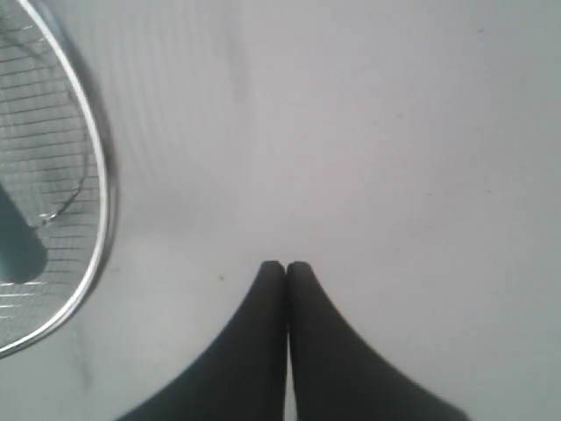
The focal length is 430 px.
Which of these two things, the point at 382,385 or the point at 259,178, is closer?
the point at 382,385

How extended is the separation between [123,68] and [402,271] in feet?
0.57

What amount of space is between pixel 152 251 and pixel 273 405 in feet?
0.64

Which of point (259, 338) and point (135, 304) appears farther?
point (135, 304)

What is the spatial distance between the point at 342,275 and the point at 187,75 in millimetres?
130

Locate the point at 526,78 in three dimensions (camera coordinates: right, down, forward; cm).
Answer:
(10.6, -4.8, 18.8)

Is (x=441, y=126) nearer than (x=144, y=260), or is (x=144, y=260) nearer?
(x=441, y=126)

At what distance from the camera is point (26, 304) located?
0.874ft

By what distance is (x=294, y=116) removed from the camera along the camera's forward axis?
0.21 m

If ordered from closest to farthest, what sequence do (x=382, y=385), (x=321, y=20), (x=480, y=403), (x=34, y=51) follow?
(x=382, y=385)
(x=321, y=20)
(x=34, y=51)
(x=480, y=403)

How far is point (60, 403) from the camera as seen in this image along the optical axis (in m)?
0.29

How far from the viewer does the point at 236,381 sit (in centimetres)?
6.7

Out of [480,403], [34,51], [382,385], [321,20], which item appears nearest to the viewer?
[382,385]

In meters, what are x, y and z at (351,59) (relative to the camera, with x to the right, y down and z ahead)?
(0.033, -0.059, 0.196)

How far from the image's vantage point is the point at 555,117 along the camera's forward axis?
7.53 inches

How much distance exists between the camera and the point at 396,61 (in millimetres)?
194

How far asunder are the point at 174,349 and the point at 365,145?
0.548 feet

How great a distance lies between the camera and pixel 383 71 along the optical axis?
19.6 centimetres

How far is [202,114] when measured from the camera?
214 millimetres

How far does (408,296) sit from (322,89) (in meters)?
0.12

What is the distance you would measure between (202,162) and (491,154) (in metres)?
0.14

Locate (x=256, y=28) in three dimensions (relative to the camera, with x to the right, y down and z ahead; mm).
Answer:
(-10, -74, 198)

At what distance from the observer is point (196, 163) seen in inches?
8.78
